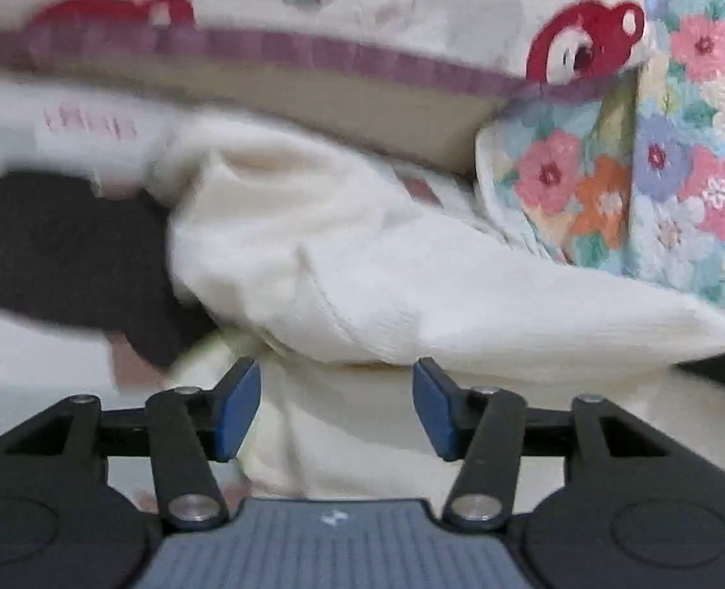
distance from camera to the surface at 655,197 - 27.0 in
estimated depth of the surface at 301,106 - 22.2 in
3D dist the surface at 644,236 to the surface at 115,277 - 30.1 in
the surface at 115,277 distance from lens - 10.0 in
